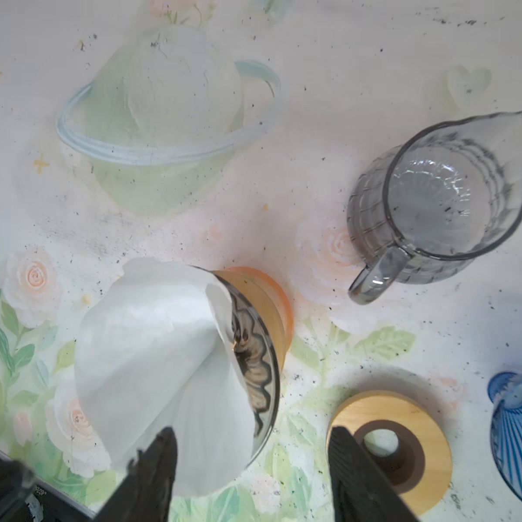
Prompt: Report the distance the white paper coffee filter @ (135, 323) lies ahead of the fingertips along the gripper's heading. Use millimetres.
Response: I'd say 68 mm.

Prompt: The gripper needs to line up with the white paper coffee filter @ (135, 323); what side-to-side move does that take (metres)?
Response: Approximately 0.061 m to the left.

